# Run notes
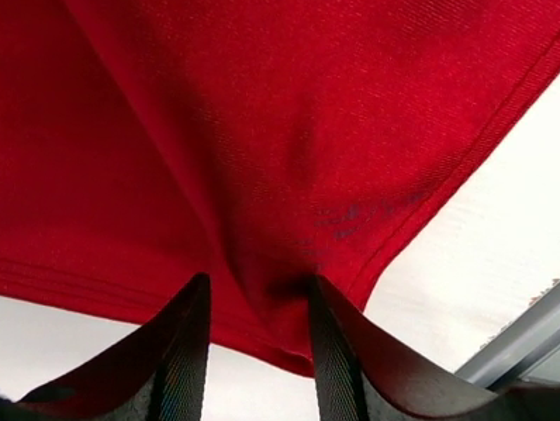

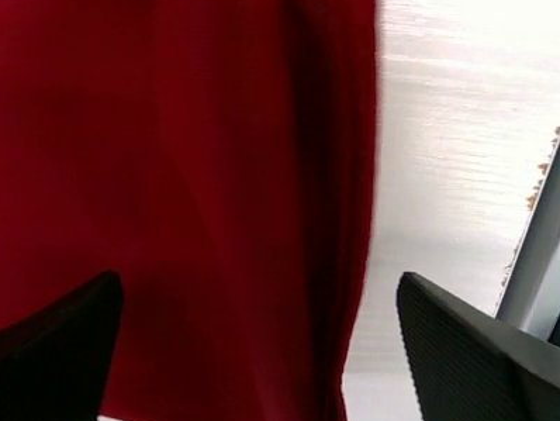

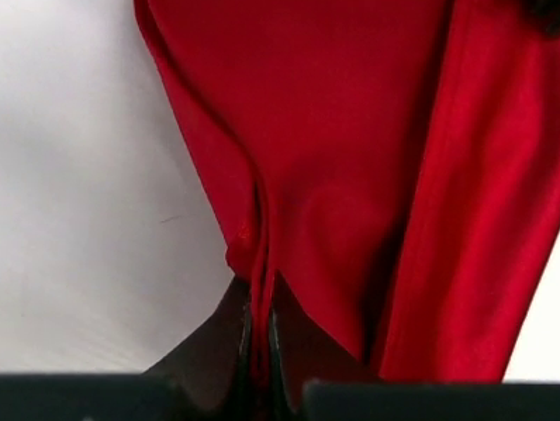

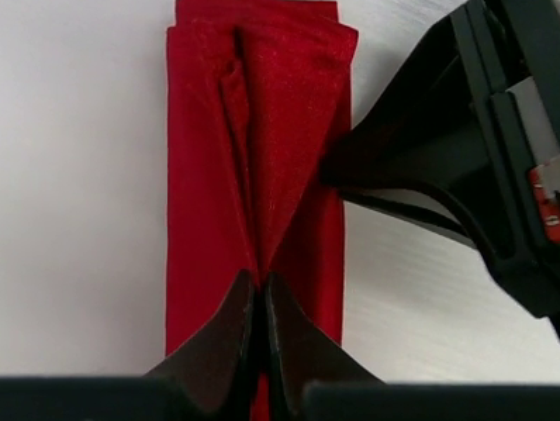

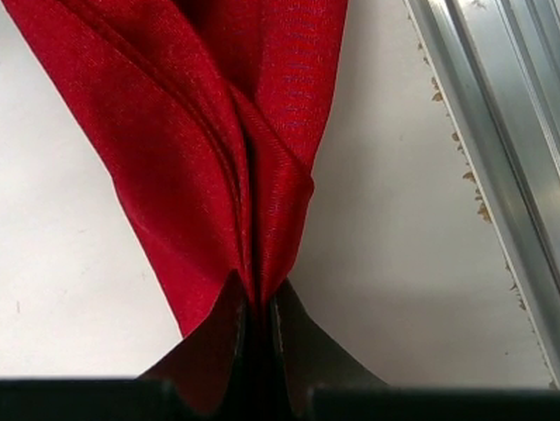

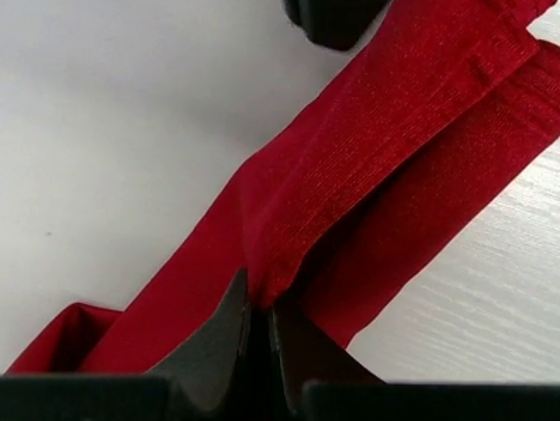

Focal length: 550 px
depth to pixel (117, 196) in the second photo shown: 14.7 centimetres
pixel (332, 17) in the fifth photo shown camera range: 12.3 centimetres
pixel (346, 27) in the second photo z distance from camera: 12.9 centimetres
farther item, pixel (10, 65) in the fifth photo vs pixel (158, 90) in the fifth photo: pixel (10, 65) in the fifth photo
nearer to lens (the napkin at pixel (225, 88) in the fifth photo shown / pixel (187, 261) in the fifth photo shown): the napkin at pixel (225, 88) in the fifth photo shown
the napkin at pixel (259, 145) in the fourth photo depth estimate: 14.6 centimetres
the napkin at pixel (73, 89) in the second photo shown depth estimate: 13.4 centimetres
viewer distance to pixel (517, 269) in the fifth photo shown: 14.4 centimetres
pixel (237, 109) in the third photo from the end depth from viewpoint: 15.1 centimetres
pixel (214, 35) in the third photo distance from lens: 18.5 centimetres
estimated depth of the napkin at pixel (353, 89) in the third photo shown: 19.7 centimetres
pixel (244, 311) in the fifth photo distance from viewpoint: 11.4 centimetres
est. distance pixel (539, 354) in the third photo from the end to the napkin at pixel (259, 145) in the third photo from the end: 18.1 centimetres
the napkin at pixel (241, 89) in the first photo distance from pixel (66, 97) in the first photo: 3.7 centimetres
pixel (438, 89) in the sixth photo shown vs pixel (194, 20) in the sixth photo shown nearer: pixel (438, 89) in the sixth photo shown
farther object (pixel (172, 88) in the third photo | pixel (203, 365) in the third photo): pixel (172, 88) in the third photo
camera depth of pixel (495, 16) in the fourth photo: 15.9 centimetres
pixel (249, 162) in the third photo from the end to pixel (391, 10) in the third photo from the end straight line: 11.4 centimetres
